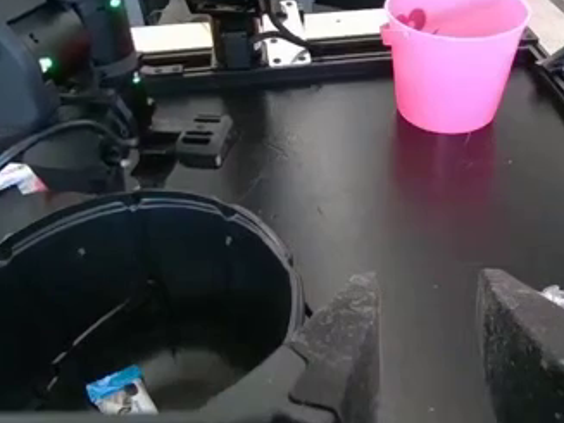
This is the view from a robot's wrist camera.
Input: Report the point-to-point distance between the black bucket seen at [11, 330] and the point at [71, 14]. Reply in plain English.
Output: Going straight from the black bucket seen at [11, 330] to the point at [71, 14] covers 18.5 cm.
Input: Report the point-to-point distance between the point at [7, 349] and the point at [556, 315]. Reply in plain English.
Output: Going straight from the point at [7, 349] to the point at [556, 315] covers 31.4 cm.
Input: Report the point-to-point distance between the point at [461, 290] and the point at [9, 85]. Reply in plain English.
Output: Going straight from the point at [461, 290] to the point at [9, 85] covers 32.9 cm.
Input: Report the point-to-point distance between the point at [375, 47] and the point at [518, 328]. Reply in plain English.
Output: Going straight from the point at [375, 47] to the point at [518, 328] covers 67.6 cm.
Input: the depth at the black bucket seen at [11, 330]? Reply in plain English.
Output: Seen from the camera, the black bucket seen at [11, 330] lies at a depth of 32.8 cm.
